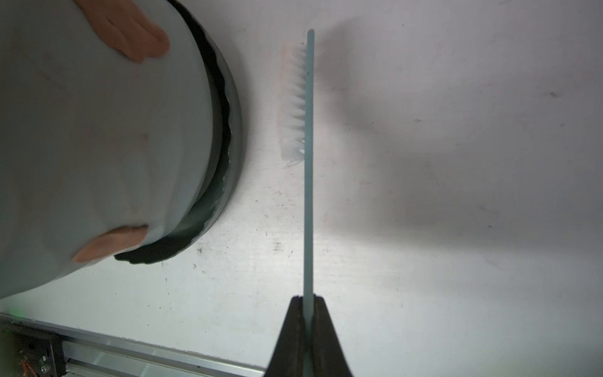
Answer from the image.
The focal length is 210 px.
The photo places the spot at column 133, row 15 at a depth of 9.6cm.
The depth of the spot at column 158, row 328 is 22.7cm.
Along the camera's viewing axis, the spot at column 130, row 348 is 24.1cm out.
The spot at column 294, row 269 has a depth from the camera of 17.9cm.
